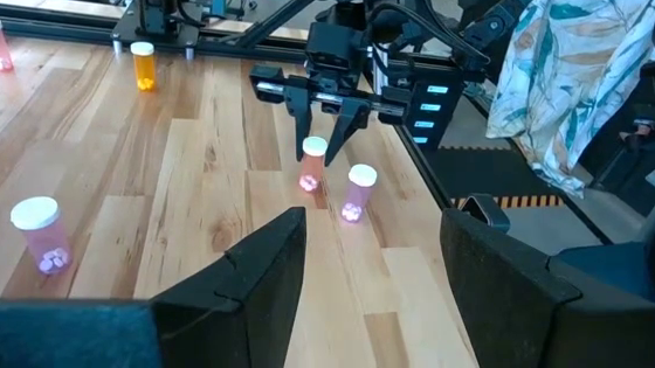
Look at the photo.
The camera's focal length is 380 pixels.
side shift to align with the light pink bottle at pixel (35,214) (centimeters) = left by 23.1
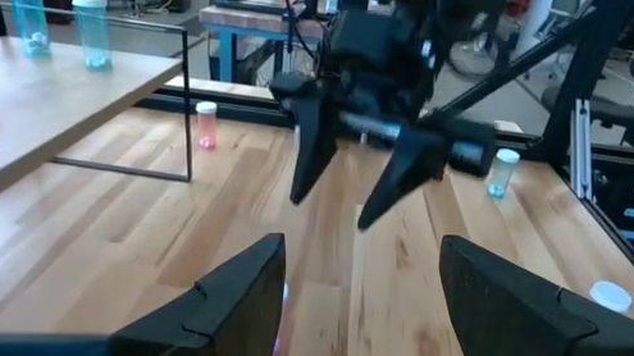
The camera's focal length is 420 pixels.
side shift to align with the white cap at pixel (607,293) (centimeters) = right by 20.4
